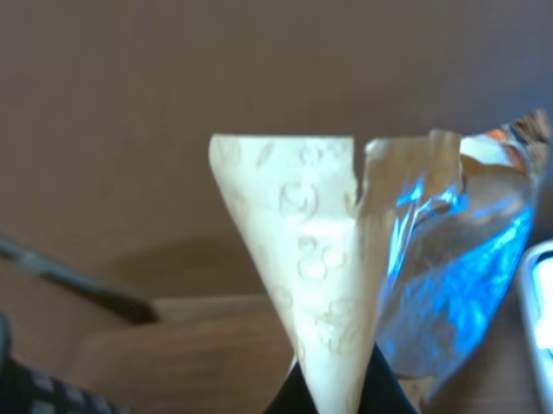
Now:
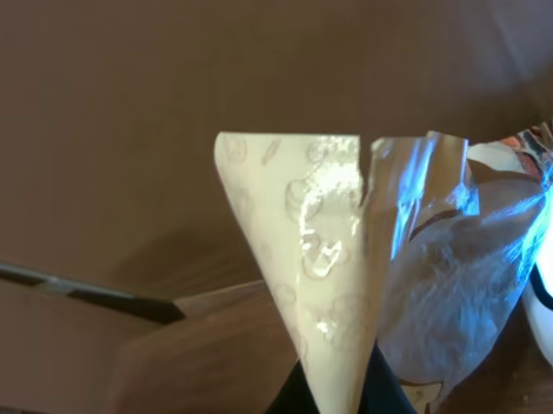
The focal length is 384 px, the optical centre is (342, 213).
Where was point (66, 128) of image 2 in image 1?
[165, 133]
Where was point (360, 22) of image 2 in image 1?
[461, 120]
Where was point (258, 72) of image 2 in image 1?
[363, 132]
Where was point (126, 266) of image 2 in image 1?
[126, 259]
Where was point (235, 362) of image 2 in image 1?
[226, 373]
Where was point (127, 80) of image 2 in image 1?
[249, 111]
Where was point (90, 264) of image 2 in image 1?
[88, 250]
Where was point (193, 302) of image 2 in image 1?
[174, 306]
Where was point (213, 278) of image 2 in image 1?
[210, 286]
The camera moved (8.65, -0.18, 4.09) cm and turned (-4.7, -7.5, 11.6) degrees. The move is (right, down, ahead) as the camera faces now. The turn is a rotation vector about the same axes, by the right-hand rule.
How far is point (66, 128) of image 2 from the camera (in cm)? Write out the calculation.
In image 1: (165, 133)
Lens distortion: small
Corrected for the turn = (165, 133) rotated by (4.7, 7.5, -11.6) degrees = (205, 136)
Shift in x = 205 − 66 = 139 px
Pixels from centre = 205 − 342 = -137 px
Depth = (focal length × move right − pixels from centre × move ahead) ÷ shift = (384 × 8.65 − (-137) × 4.09) ÷ 139 = (3321.6 − (-560.33)) ÷ 139 = 3881.93 ÷ 139 = 27.9 cm
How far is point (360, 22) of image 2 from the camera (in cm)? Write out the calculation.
In image 1: (461, 120)
Lens distortion: small
Corrected for the turn = (461, 120) rotated by (4.7, 7.5, -11.6) degrees = (496, 51)
Shift in x = 496 − 360 = 136 px
Pixels from centre = 496 − 342 = 154 px
Depth = (focal length × move right − pixels from centre × move ahead) ÷ shift = (384 × 8.65 − 154 × 4.09) ÷ 136 = (3321.6 − 629.86) ÷ 136 = 2691.74 ÷ 136 = 19.8 cm
